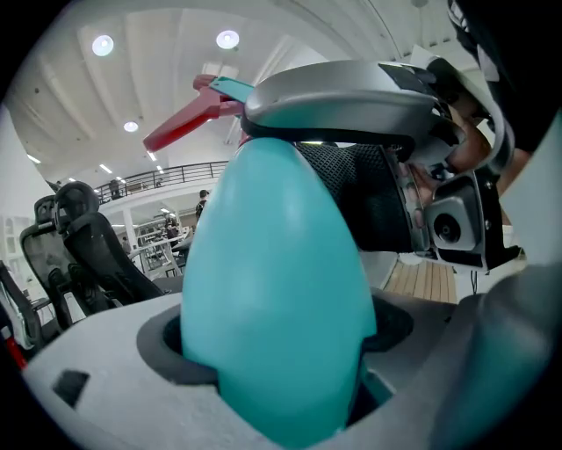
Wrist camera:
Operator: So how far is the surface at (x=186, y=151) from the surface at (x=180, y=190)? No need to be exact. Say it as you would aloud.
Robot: One hundred seventy centimetres
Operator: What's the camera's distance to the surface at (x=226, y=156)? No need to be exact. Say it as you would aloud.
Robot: Five hundred fifty-eight centimetres
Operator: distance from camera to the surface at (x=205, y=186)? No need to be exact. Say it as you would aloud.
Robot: Five hundred eight centimetres
